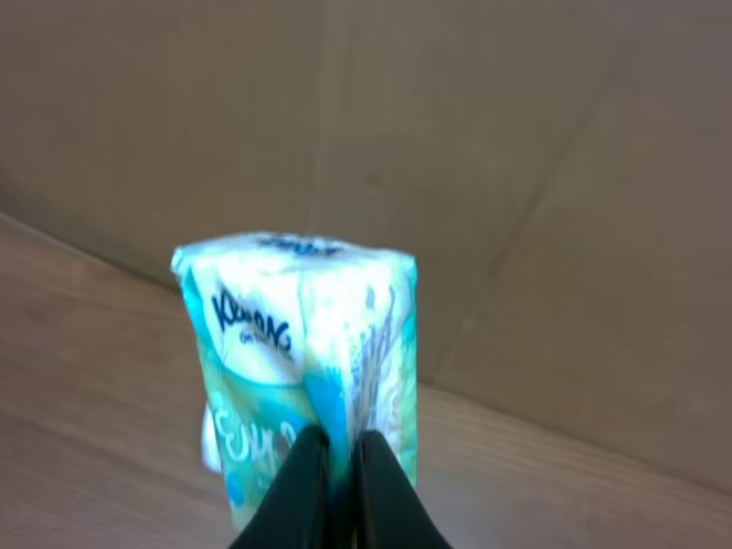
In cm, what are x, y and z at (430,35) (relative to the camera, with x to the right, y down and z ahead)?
(3.3, -12.3, 25.5)

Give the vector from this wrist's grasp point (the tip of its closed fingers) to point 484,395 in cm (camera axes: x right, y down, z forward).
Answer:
(12.0, 8.7, 40.2)

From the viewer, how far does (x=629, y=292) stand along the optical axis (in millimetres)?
341

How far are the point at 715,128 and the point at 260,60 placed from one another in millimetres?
249

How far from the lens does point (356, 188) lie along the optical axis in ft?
1.15

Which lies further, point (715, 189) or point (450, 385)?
point (450, 385)

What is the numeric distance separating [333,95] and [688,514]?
1.565 ft

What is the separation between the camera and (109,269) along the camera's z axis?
0.55 m

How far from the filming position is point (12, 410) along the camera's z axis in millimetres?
444

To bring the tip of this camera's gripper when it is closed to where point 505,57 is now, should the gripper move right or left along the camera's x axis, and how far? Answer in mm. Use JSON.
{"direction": "right", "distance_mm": 73}

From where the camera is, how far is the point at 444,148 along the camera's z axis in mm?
304

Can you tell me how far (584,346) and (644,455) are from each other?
16.9 centimetres

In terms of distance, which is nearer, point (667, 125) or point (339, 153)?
point (667, 125)

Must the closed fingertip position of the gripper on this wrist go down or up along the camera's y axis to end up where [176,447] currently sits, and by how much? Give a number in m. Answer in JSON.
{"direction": "down", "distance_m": 0.121}

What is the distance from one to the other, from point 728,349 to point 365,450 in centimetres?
37.2

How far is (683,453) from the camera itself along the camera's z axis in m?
0.45

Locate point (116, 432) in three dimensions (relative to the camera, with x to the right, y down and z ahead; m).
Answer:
(-0.227, 0.143, 0.442)

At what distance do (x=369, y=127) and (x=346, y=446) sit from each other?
25.5 centimetres

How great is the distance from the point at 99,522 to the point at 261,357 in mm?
411

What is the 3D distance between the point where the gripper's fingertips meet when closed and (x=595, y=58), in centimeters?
22.8

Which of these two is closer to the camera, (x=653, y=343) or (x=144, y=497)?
(x=653, y=343)

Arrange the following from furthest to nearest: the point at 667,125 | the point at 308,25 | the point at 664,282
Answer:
1. the point at 664,282
2. the point at 308,25
3. the point at 667,125

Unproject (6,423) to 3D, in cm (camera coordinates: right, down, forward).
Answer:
(-32.5, 13.5, 43.7)

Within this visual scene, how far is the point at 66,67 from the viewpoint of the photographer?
353 millimetres

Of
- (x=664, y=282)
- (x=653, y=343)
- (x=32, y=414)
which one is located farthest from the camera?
(x=32, y=414)

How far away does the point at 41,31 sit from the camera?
335 mm

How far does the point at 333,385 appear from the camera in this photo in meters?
0.09
